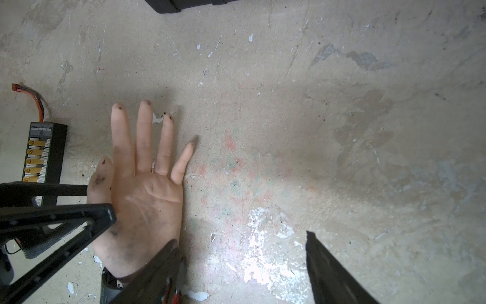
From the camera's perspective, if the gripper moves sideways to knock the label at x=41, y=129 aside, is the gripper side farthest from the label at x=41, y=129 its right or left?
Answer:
Right
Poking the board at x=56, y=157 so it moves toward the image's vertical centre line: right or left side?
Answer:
Left
